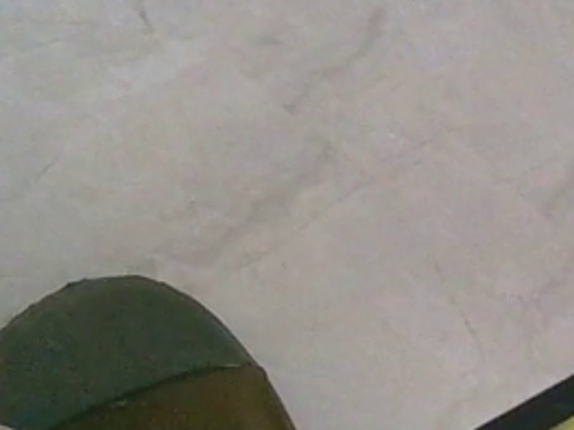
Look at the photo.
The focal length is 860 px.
camera range to the spot at x=36, y=114: 314 mm
camera range to the spot at x=22, y=134: 308 mm
camera range to the spot at x=214, y=164: 337 mm
camera range to the spot at x=527, y=424: 115 mm
camera range to the spot at x=225, y=258: 317 mm
camera range to the spot at x=212, y=62: 362 mm
